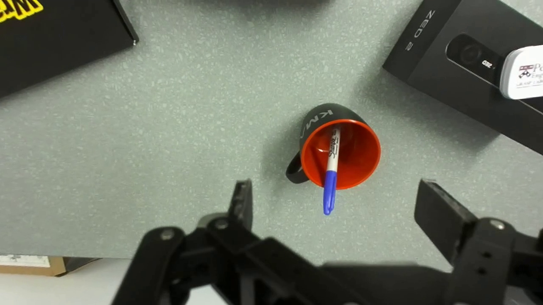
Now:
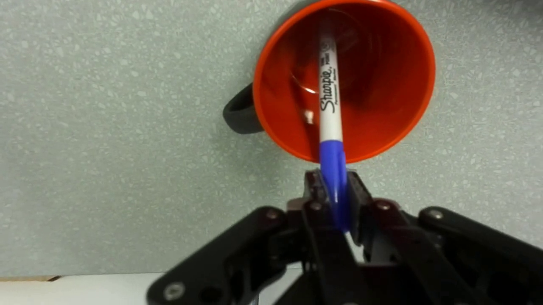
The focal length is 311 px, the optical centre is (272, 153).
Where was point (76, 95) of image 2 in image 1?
[182, 136]
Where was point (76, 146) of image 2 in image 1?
[168, 165]
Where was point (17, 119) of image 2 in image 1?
[138, 144]
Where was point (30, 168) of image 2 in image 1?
[130, 176]
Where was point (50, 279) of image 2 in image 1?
[57, 275]
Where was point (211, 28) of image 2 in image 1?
[273, 113]
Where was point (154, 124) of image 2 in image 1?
[223, 158]
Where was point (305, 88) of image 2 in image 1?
[318, 150]
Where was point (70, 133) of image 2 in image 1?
[168, 157]
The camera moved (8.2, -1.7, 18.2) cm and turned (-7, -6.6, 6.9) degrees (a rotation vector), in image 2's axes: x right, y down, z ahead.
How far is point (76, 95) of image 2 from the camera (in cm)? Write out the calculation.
Match in image 1: (182, 136)
Lens distortion: small
Corrected for the turn = (182, 136) rotated by (7, 6.6, -6.9) degrees = (215, 107)
Disparity in x = 215 - 76 = 139 px
Pixels from centre = 215 - 272 = -57 px
Depth = (focal length × move right - pixels from centre × move ahead) / disparity = (311 × 8.2 - (-57) × 18.2) / 139 = (2550.2 - (-1037.4)) / 139 = 3587.6 / 139 = 25.8 cm
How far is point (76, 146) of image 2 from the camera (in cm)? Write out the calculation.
Match in image 1: (168, 165)
Lens distortion: small
Corrected for the turn = (168, 165) rotated by (7, 6.6, -6.9) degrees = (206, 137)
Disparity in x = 206 - 76 = 130 px
Pixels from centre = 206 - 272 = -66 px
Depth = (focal length × move right - pixels from centre × move ahead) / disparity = (311 × 8.2 - (-66) × 18.2) / 130 = (2550.2 - (-1201.2)) / 130 = 3751.4 / 130 = 28.9 cm
